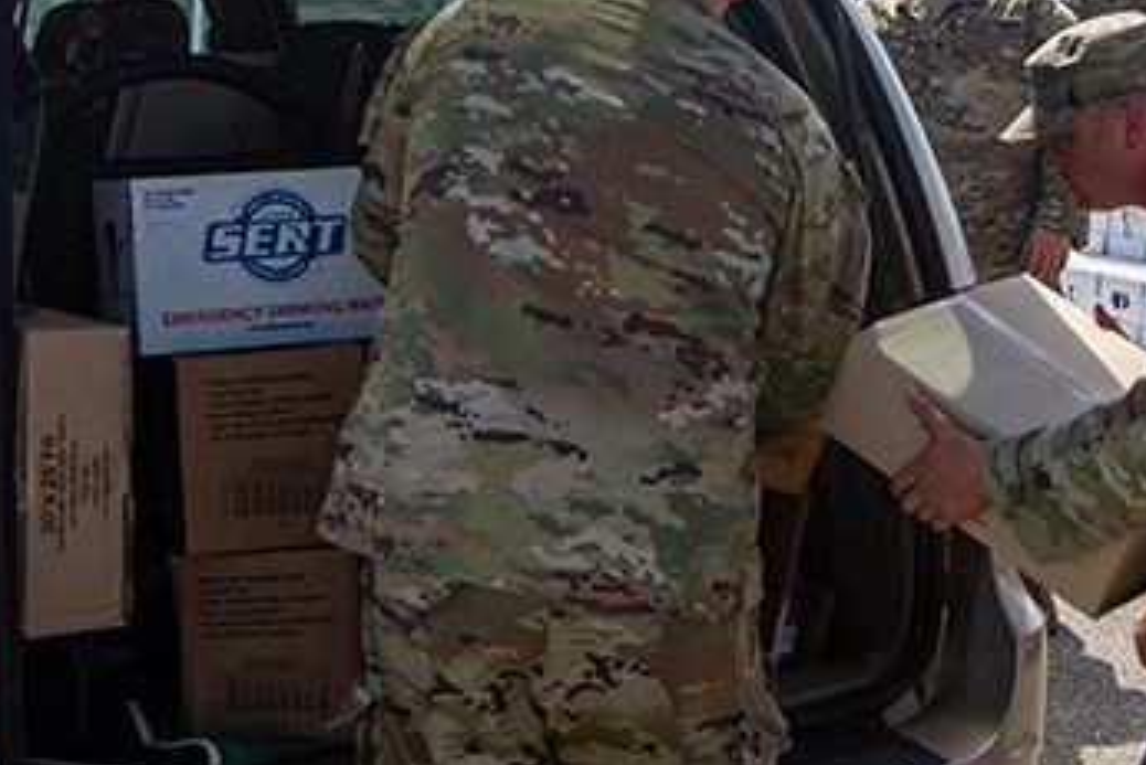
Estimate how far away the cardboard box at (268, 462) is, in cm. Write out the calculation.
Opposite edges: (272, 349), (270, 552)
Physical size ≈ 28.5 cm
Apparent size = √((272 − 270)² + (552 − 349)²) = 203 px
Focal length ≈ 2310 px
Distance = focal length × physical size ÷ apparent size = 2310 × 28.5 ÷ 203 = 324.3 cm
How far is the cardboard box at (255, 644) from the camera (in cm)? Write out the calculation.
Opposite edges: (266, 552), (266, 740)
Physical size ≈ 26.4 cm
Apparent size = 740 − 552 = 188 px
Distance = focal length × physical size ÷ apparent size = 2310 × 26.4 ÷ 188 = 324.4 cm
